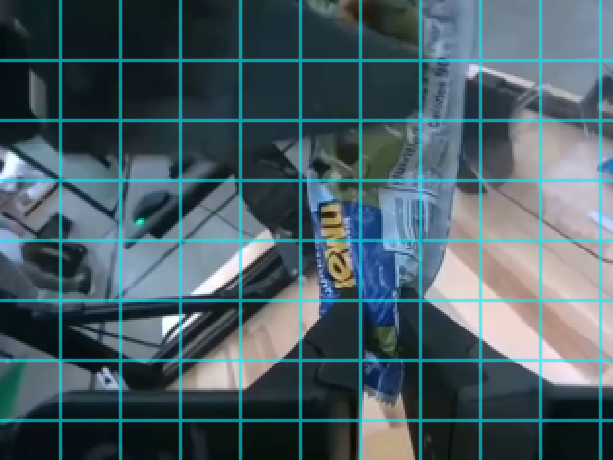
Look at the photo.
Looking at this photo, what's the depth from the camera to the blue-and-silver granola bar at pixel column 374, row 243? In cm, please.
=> 10.4 centimeters.
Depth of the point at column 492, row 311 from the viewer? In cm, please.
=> 43.0 centimeters.
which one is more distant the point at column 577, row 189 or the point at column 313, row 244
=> The point at column 313, row 244.
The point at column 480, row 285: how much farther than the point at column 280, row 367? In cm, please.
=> 39.2 centimeters.
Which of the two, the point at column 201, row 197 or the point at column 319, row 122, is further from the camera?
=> The point at column 201, row 197.
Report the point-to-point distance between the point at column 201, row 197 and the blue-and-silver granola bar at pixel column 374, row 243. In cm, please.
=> 100.0 centimeters.
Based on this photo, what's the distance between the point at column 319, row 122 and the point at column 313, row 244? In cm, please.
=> 57.2 centimeters.
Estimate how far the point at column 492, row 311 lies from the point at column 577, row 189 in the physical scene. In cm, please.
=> 17.3 centimeters.
